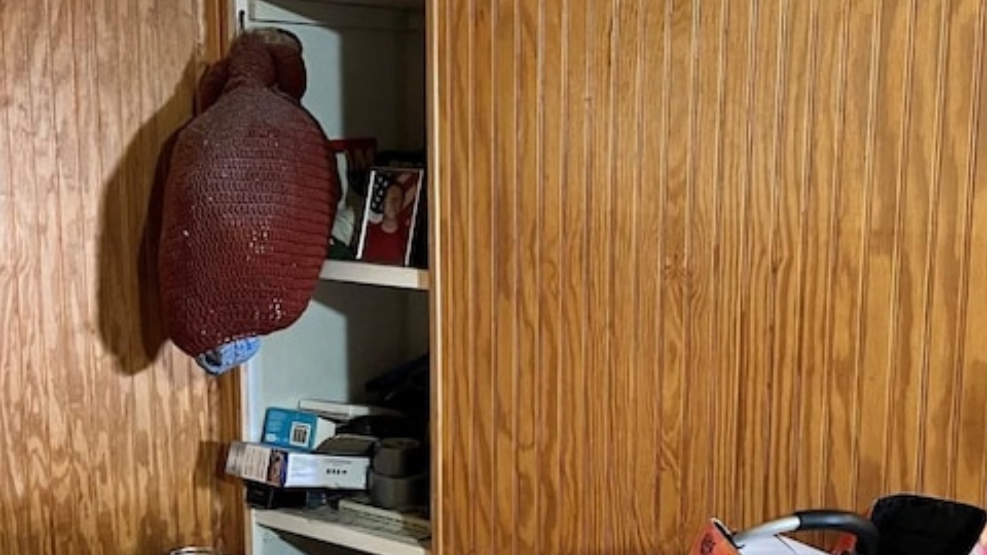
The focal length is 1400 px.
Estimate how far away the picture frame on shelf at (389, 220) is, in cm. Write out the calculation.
Endpoints: (397, 161), (384, 265)
Physical size ≈ 16.1 cm
Apparent size = √((397 - 384)² + (265 - 161)²) = 105 px
Depth = focal length · physical size / apparent size = 1400 · 16.1 / 105 = 214.7 cm
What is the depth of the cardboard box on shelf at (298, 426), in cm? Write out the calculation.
Endpoints: (262, 422), (334, 433)
Physical size ≈ 11.9 cm
Apparent size = √((334 - 262)² + (433 - 422)²) = 73 px
Depth = focal length · physical size / apparent size = 1400 · 11.9 / 73 = 228.2 cm
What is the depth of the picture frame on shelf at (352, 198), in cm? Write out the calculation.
Endpoints: (353, 137), (352, 258)
Physical size ≈ 19.3 cm
Apparent size = √((353 - 352)² + (258 - 137)²) = 121 px
Depth = focal length · physical size / apparent size = 1400 · 19.3 / 121 = 223.3 cm
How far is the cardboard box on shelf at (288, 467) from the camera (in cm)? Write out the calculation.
Endpoints: (225, 461), (368, 479)
Physical size ≈ 22.4 cm
Apparent size = √((368 - 225)² + (479 - 461)²) = 144 px
Depth = focal length · physical size / apparent size = 1400 · 22.4 / 144 = 217.8 cm
